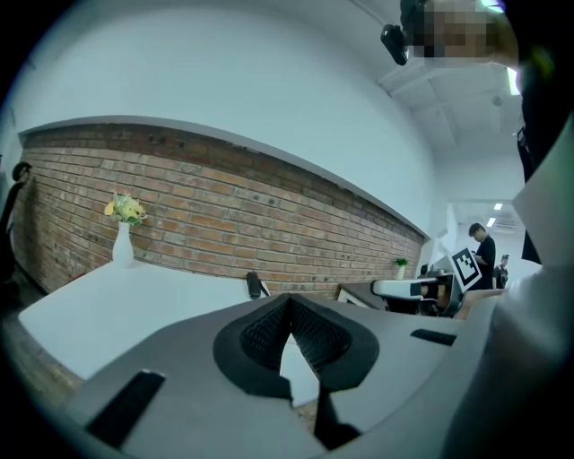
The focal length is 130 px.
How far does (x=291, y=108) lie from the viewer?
0.55 meters

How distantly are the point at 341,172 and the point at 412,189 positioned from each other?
3.529 feet

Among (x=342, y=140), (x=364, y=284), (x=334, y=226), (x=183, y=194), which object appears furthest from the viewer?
(x=364, y=284)

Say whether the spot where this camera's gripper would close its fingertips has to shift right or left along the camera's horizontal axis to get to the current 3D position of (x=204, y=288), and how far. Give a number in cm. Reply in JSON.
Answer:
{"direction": "left", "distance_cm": 36.8}

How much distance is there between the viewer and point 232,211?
637 millimetres

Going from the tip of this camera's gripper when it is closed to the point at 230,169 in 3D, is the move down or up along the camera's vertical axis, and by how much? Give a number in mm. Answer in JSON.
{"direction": "up", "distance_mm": 348}

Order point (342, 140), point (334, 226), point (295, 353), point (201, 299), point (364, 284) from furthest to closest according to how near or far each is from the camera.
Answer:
point (364, 284), point (334, 226), point (342, 140), point (201, 299), point (295, 353)

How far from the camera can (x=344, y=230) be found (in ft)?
3.03

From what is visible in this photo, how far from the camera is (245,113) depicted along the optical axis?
1.568 feet

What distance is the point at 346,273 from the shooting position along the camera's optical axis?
3.195ft

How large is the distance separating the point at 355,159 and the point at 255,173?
0.61m

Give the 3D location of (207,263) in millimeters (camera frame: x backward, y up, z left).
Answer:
(-608, -170, 400)

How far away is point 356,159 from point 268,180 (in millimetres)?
564

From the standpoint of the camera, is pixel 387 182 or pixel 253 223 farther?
pixel 387 182

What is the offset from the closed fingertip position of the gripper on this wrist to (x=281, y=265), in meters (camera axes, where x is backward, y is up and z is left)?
(-0.651, -0.158, 0.047)

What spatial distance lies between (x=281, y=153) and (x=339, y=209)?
532mm

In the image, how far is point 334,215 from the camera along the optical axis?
0.87 meters

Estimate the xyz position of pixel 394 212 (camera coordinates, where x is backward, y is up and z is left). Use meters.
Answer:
(-1.020, 0.145, -0.944)

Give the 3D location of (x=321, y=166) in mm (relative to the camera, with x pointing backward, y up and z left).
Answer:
(-647, 324, -172)

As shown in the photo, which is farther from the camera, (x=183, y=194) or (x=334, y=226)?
(x=334, y=226)

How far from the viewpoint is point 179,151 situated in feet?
1.65

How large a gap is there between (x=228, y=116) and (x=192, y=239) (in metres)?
0.58

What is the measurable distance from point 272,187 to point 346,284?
878 millimetres

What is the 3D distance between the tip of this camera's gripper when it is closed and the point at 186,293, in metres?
0.55

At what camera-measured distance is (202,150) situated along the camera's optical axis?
545 mm

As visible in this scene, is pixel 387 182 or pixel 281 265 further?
pixel 387 182

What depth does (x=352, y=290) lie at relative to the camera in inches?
33.66
